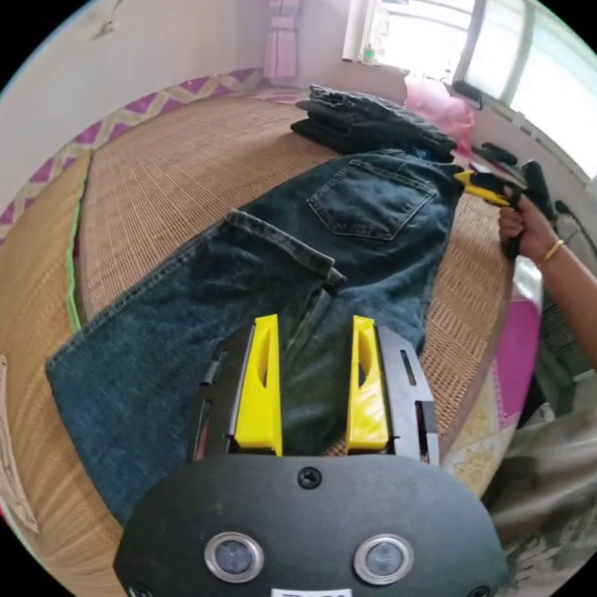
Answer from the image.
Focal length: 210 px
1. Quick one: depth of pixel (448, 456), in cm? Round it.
14cm
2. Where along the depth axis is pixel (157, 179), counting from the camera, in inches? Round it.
17in
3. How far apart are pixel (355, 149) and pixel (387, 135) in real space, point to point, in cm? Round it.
9cm
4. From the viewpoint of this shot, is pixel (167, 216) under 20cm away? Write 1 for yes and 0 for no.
0
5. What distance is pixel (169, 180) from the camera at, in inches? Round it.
17in
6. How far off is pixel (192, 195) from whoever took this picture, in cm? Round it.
37cm
